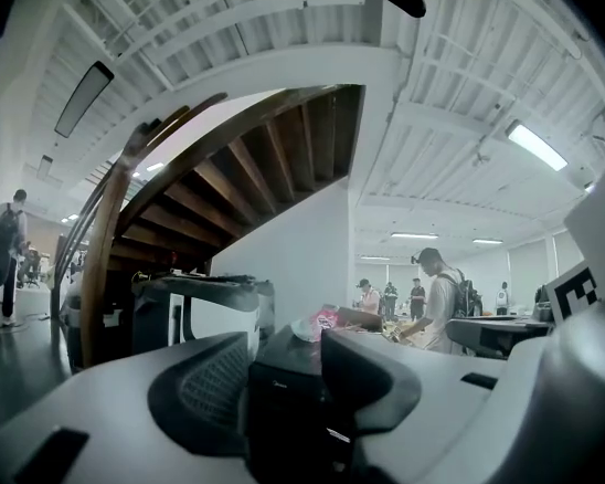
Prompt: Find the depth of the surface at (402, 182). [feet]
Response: Looking through the camera, the surface at (402, 182) is about 8.5 ft away.

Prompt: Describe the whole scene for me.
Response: The camera looks out past the pale and black parts of a gripper into a large white room with exposed ceiling beams and long light fixtures. A dark wooden staircase rises on the left, and on the right a person in a cap and a light top, wearing a backpack, leans over a cluttered surface. More people stand farther back in the room and at the far left.

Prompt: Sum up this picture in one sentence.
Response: A wide-angle view shows a bright, open indoor space with a dark wooden staircase, white ceiling beams and several people standing in the background.

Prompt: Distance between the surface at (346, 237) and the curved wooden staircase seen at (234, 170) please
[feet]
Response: From the surface at (346, 237) to the curved wooden staircase seen at (234, 170) it is 5.2 ft.

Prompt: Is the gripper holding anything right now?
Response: It doesn't appear to be holding anything, though a dark object sits just beyond the gap between its jaws.

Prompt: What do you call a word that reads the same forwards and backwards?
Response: It is called a palindrome.

